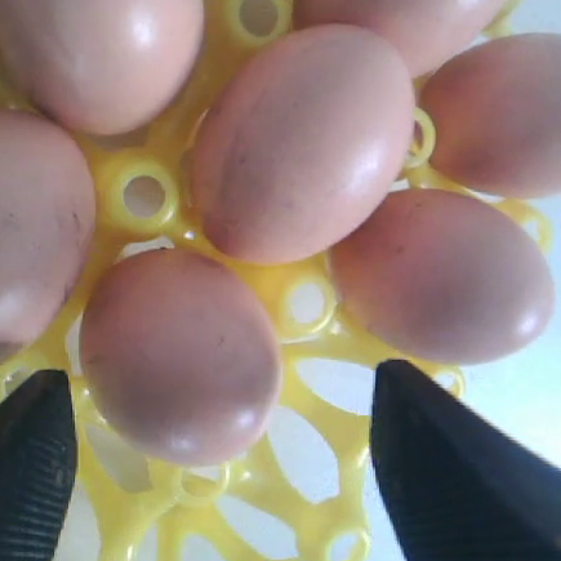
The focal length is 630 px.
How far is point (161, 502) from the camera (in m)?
0.17
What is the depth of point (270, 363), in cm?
13.1
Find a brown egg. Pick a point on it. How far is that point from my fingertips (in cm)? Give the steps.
Where the fingertips would meet: at (221, 414), depth ≈ 12.0 cm
Brown egg: at (179, 344), depth ≈ 11.9 cm
Ahead = object depth - fingertip depth = 11.9 - 12.0 = -0.1 cm
Right of the fingertips ≈ -0.8 cm
Down from the fingertips ≈ -1.3 cm
Total distance = √(ahead² + right² + down²) = √((-0.1)² + (-0.8)² + (-1.3)²) = 1.5 cm
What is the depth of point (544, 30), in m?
0.22
